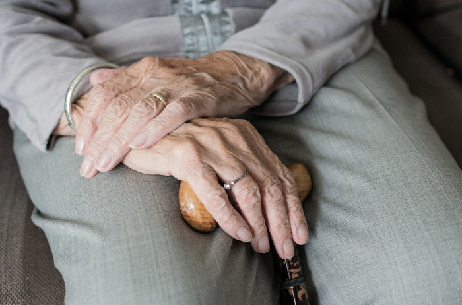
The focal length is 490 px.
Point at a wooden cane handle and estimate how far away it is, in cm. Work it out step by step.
Pixel: (207, 220)
Opposite edges: (182, 213), (310, 177)
Apparent span = √((310 − 182)² + (213 − 177)²) = 133 px
Actual span ≈ 9.9 cm
Depth = focal length × actual span ÷ apparent span = 490 × 9.9 ÷ 133 = 36.5 cm
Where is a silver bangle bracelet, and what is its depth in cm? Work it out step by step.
Pixel: (75, 85)
Opposite edges: (64, 113), (97, 63)
Apparent span = √((97 − 64)² + (113 − 63)²) = 60 px
Actual span ≈ 5.1 cm
Depth = focal length × actual span ÷ apparent span = 490 × 5.1 ÷ 60 = 41.6 cm
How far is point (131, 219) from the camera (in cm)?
36.2
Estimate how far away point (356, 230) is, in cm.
39.3
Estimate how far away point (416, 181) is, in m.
0.396
